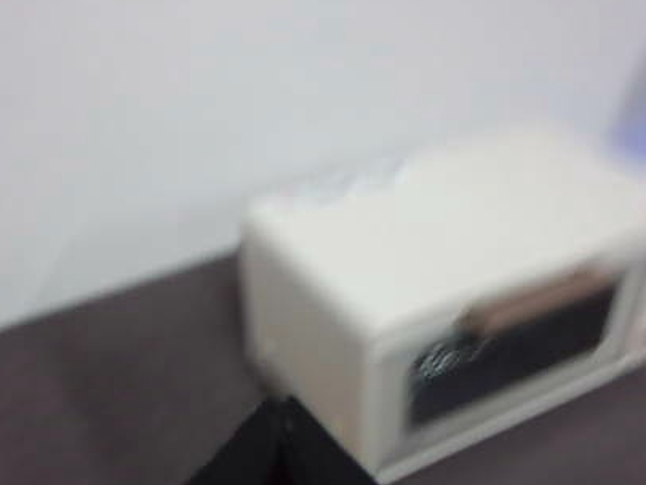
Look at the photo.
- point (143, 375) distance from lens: 74.9 cm
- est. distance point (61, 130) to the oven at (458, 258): 42.2 cm
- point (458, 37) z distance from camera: 98.2 cm
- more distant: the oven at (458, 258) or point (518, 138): point (518, 138)
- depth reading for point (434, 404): 58.9 cm
